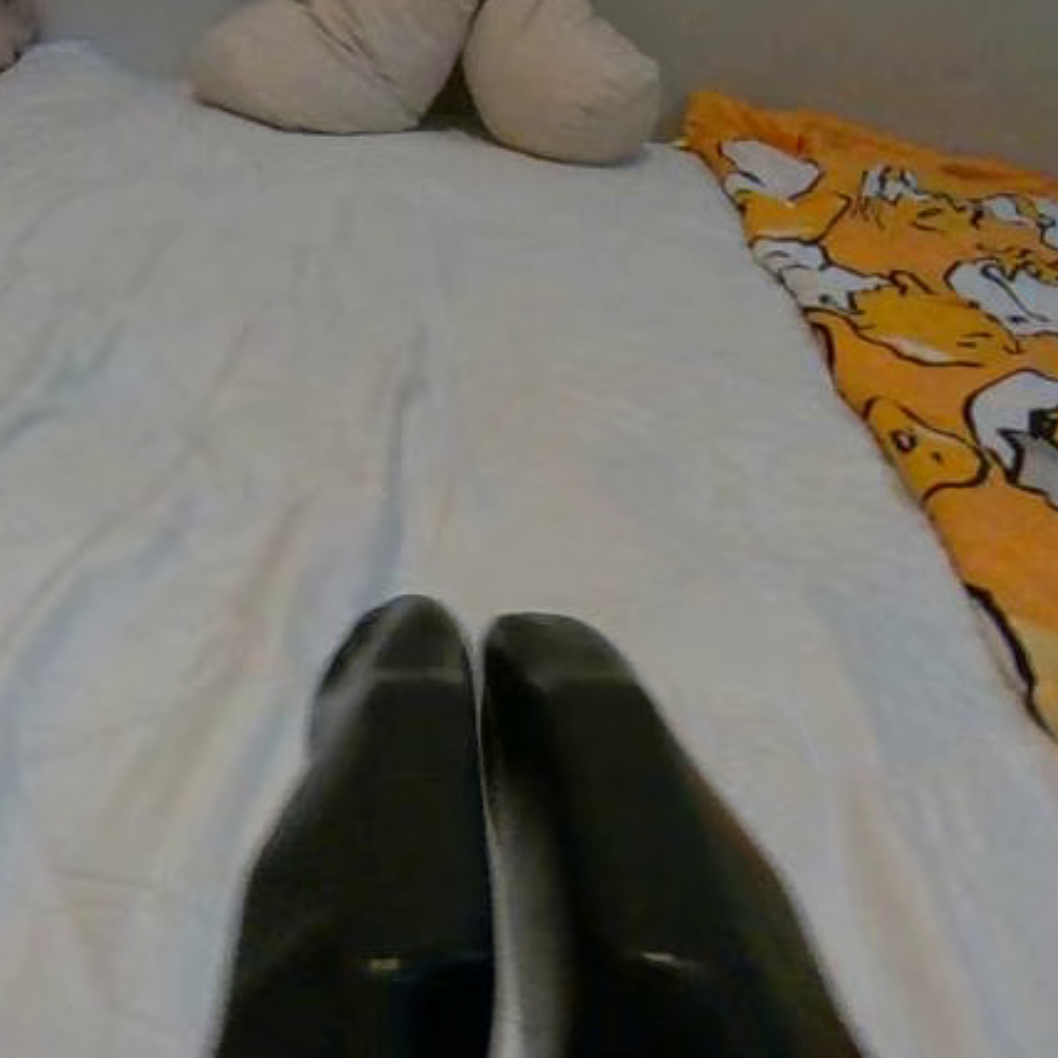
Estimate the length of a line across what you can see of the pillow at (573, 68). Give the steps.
Real span ≈ 19.0 cm
Edges: (467, 68), (657, 68)
Apparent span = 657 − 467 = 190 px
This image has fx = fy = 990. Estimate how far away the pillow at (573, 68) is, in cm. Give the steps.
Depth = focal length × real span / apparent span = 990 × 19.0 / 190 = 99.0 cm
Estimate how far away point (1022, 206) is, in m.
1.044
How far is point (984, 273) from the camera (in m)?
0.834
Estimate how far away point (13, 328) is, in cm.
55.1
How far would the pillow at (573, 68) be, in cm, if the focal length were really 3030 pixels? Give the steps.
Depth = focal length × real span / apparent span = 3030 × 19.0 / 190 = 303.0 cm
